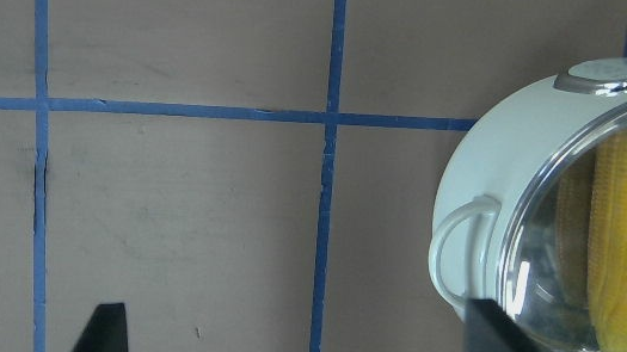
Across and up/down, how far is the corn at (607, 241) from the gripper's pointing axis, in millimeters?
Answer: 244 mm right, then 57 mm down
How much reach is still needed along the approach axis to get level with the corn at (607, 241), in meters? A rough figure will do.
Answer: 0.23 m
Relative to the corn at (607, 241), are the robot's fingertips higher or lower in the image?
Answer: lower
